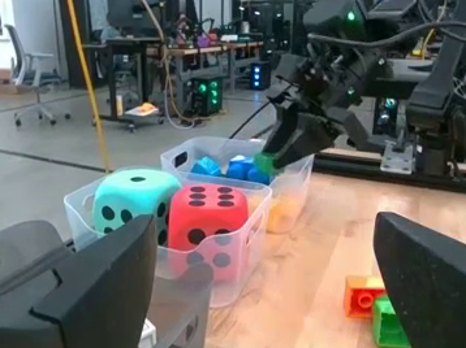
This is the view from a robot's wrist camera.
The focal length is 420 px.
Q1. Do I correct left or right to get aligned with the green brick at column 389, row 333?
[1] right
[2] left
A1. [1]

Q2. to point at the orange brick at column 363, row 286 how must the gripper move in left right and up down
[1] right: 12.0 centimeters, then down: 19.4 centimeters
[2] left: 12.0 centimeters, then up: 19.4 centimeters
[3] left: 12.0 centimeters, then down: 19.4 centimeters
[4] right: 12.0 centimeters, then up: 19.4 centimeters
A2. [1]

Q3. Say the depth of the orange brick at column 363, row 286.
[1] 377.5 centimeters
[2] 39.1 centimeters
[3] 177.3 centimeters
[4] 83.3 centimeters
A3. [2]

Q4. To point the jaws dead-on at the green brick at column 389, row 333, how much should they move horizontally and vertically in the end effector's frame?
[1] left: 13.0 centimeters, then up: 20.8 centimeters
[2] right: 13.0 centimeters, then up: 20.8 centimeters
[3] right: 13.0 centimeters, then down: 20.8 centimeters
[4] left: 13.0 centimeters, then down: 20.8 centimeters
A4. [3]

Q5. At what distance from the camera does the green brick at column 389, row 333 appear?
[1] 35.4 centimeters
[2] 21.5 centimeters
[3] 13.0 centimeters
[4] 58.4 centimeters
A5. [1]

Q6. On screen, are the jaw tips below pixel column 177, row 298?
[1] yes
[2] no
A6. [2]

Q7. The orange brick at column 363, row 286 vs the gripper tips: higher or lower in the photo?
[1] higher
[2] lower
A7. [2]

